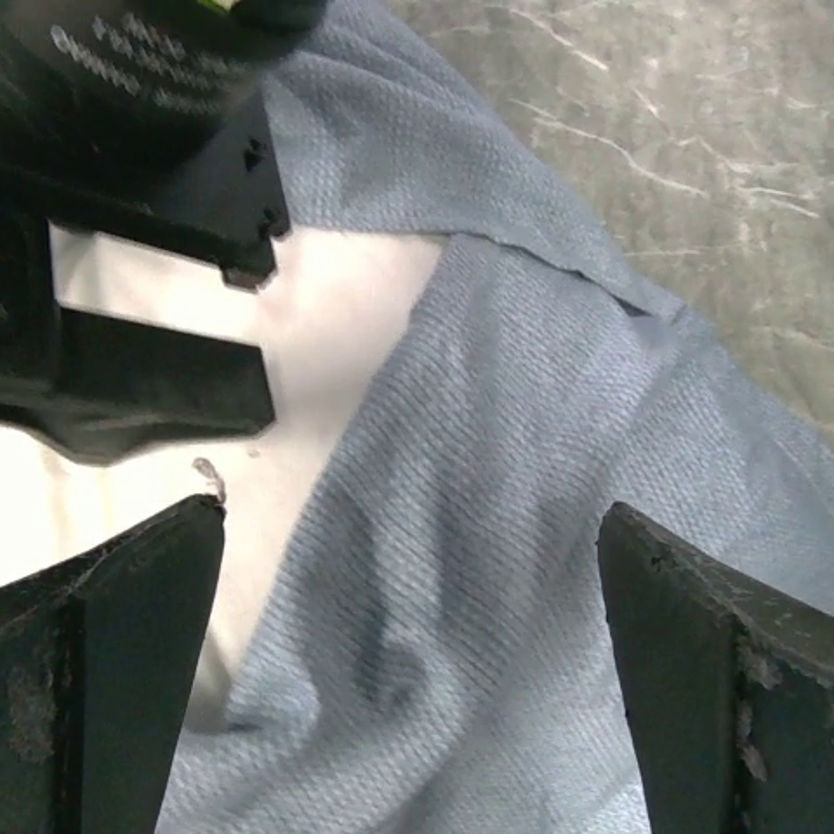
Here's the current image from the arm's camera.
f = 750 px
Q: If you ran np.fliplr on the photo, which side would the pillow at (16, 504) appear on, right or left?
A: right
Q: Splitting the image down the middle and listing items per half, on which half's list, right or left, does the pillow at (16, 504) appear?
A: left
